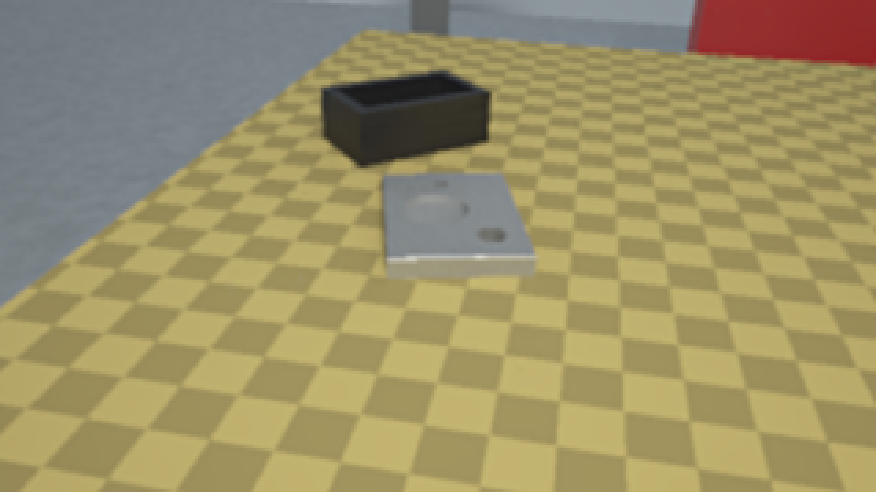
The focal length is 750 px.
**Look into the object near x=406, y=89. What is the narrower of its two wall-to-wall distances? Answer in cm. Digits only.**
4

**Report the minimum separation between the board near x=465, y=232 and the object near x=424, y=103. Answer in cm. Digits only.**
3

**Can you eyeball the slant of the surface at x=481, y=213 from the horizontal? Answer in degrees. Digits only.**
1

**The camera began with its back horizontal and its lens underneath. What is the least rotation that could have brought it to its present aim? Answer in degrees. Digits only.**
61

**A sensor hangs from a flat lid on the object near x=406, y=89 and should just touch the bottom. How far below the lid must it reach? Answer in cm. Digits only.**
3

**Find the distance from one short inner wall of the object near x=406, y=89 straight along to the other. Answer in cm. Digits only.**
8

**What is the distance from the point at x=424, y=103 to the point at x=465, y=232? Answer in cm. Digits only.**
12

